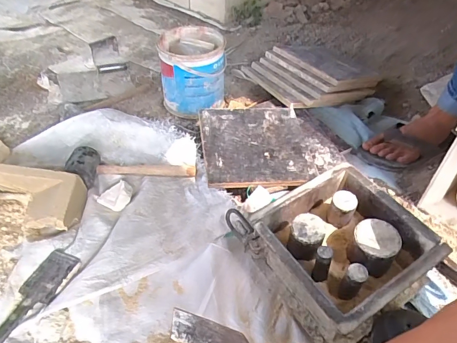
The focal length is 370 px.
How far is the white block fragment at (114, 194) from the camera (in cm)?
79.4
